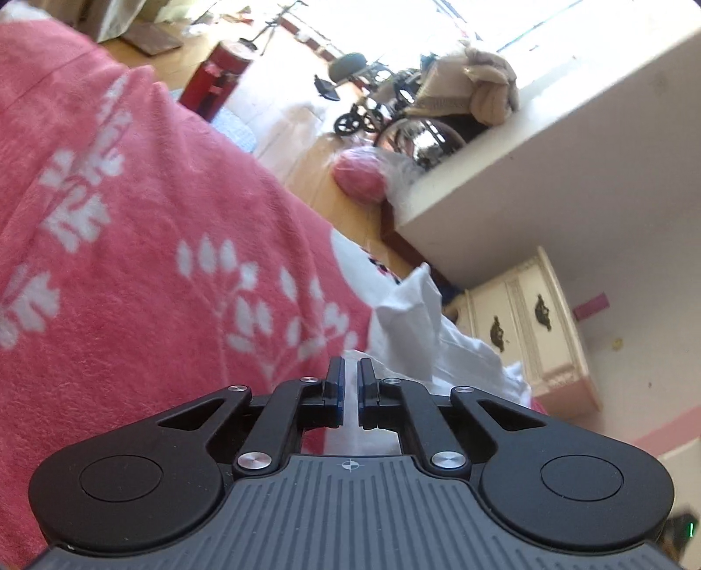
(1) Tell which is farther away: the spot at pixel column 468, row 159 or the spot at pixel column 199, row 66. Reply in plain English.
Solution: The spot at pixel column 468, row 159, it's more distant.
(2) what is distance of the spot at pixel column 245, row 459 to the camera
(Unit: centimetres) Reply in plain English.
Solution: I'd say 6.1 cm.
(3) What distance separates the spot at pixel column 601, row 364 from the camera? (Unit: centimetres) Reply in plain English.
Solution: 105.0 cm.
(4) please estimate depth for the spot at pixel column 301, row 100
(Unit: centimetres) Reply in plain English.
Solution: The camera is 152.9 cm from the spot at pixel column 301, row 100.
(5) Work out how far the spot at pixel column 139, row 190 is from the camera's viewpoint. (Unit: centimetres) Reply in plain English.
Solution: Depth: 14.8 cm.
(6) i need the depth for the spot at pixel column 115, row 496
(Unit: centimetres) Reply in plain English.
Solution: It's 4.2 cm away.
